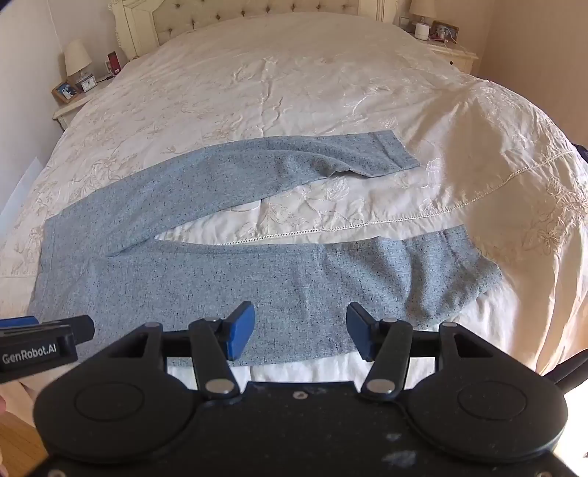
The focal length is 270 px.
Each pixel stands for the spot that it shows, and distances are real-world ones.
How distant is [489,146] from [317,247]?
46.4cm

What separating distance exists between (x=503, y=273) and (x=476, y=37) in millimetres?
2434

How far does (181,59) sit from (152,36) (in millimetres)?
707

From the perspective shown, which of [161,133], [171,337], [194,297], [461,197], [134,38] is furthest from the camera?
[134,38]

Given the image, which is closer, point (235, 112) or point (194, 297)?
point (194, 297)

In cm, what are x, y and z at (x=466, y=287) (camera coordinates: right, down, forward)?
(23.0, 6.4, 33.1)

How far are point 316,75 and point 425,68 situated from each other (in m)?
0.46

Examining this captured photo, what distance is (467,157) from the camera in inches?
20.14

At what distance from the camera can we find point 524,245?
1.198ft

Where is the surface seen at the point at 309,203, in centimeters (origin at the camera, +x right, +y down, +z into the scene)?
(1.2, -6.6, 46.0)

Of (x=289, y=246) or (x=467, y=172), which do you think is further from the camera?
(x=467, y=172)

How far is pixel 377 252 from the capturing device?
0.39 meters

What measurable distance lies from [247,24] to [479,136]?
1500 mm

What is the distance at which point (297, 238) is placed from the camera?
0.42 metres

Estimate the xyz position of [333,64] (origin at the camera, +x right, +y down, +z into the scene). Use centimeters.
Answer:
(12.0, -68.9, 89.1)

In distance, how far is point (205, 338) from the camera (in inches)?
3.07

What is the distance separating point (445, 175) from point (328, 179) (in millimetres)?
248

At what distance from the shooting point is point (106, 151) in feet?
1.98

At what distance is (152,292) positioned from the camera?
14.21 inches

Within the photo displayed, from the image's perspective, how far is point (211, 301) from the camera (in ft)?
1.16

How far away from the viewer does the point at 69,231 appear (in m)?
0.44

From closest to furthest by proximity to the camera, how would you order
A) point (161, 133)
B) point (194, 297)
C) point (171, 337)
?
1. point (171, 337)
2. point (194, 297)
3. point (161, 133)

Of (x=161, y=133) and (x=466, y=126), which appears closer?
(x=466, y=126)
